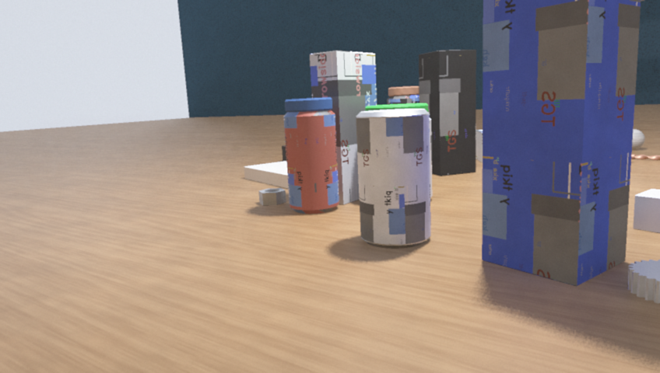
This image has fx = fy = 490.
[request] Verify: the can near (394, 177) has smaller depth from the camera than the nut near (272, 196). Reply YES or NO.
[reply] YES
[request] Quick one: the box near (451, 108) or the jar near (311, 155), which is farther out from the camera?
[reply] box
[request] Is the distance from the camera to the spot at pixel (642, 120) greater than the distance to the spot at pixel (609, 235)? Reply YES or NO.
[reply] YES
